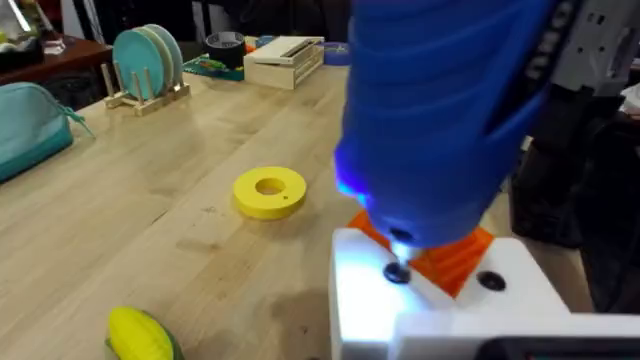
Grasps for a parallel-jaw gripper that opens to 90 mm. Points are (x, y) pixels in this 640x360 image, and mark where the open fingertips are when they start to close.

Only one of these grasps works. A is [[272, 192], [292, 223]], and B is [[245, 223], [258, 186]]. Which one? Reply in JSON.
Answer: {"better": "A", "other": "finger_hits_object"}

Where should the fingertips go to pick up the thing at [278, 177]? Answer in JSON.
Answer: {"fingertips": [[228, 218], [273, 191]]}

